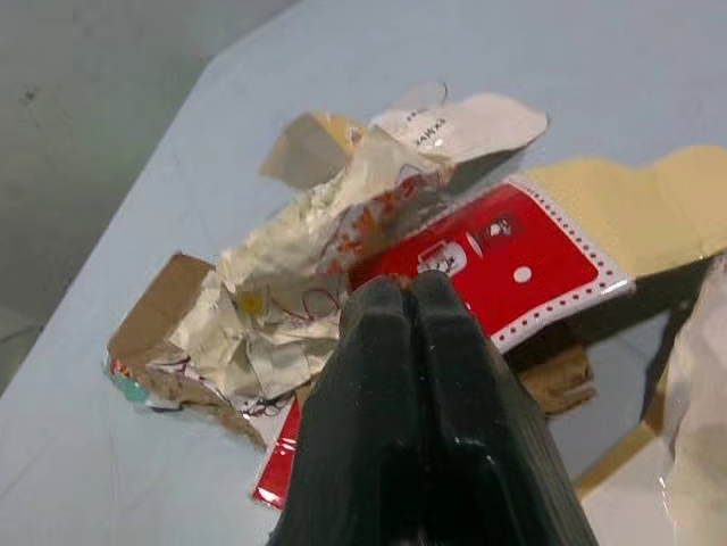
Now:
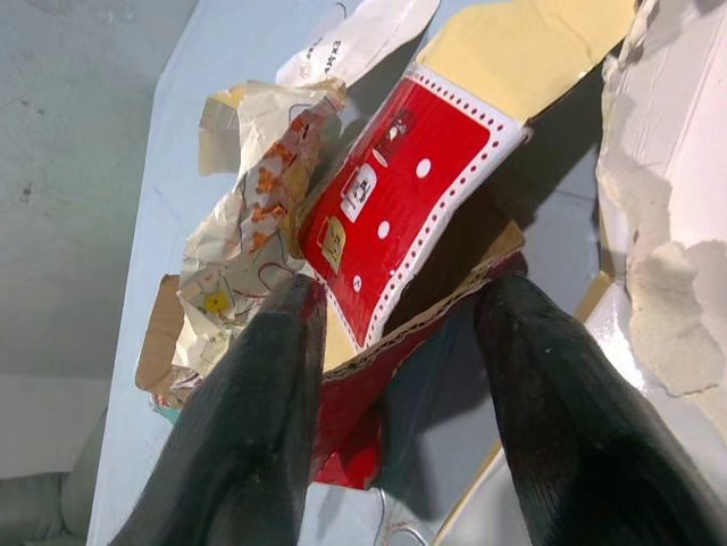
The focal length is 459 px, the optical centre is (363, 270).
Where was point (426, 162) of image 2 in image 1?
[527, 270]
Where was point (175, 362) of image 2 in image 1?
[173, 340]
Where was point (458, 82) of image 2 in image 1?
[574, 215]
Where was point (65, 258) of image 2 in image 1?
[34, 175]
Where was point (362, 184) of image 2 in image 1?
[449, 260]
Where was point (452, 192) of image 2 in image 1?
[549, 309]
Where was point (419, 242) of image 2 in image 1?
[501, 337]
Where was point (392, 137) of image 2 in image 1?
[493, 232]
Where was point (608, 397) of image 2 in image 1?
on the gripper
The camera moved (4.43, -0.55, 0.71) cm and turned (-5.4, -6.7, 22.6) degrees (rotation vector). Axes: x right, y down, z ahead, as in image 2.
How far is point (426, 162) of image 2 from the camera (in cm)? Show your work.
Match in image 1: (527, 270)
Lens distortion: small
Without the rotation = (527, 270) rotated by (5.4, 6.7, -22.6) degrees = (569, 149)
Shift in x = 569 − 426 = 143 px
Pixels from centre = 569 − 363 = 206 px
Depth = (focal length × move right − pixels from centre × move ahead) ÷ shift = (459 × 4.43 − 206 × 0.71) ÷ 143 = (2033.37 − 146.26) ÷ 143 = 1887.11 ÷ 143 = 13.2 cm
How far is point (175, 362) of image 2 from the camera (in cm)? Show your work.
Match in image 1: (173, 340)
Lens distortion: small
Without the rotation = (173, 340) rotated by (5.4, 6.7, -22.6) degrees = (265, 349)
Shift in x = 265 − 175 = 90 px
Pixels from centre = 265 − 363 = -98 px
Depth = (focal length × move right − pixels from centre × move ahead) ÷ shift = (459 × 4.43 − (-98) × 0.71) ÷ 90 = (2033.37 − (-69.58)) ÷ 90 = 2102.95 ÷ 90 = 23.4 cm
